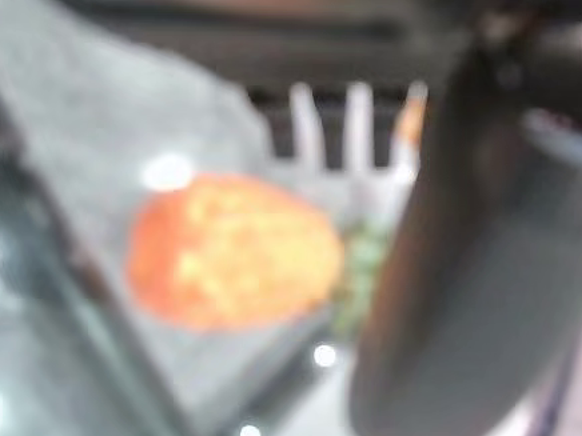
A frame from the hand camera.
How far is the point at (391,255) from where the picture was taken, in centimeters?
Approximately 7cm
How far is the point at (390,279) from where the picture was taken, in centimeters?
Approximately 7cm
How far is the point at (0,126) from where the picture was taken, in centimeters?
Approximately 21cm
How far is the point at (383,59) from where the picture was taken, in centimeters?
Approximately 6cm
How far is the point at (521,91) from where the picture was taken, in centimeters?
Approximately 5cm
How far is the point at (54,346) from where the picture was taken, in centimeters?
Approximately 23cm
